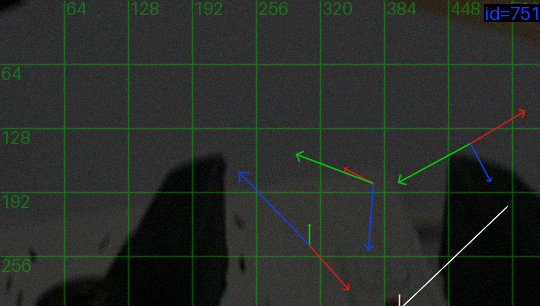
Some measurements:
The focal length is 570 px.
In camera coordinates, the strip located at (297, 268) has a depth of 21.4cm.
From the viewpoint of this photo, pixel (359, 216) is 23.1cm away.
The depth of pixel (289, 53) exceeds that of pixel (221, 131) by 5.9cm.
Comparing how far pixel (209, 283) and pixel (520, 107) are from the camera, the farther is pixel (520, 107).
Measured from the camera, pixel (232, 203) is 24.6cm away.
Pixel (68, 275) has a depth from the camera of 22.5cm.
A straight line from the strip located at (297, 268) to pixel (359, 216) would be 3.6cm long.
